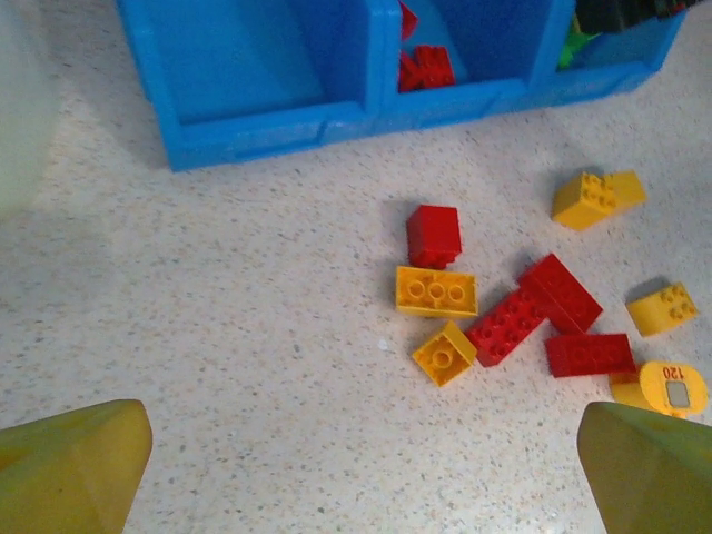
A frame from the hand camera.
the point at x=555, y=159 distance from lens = 0.42 meters
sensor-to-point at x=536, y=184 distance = 0.41 meters
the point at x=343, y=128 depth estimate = 0.32 meters
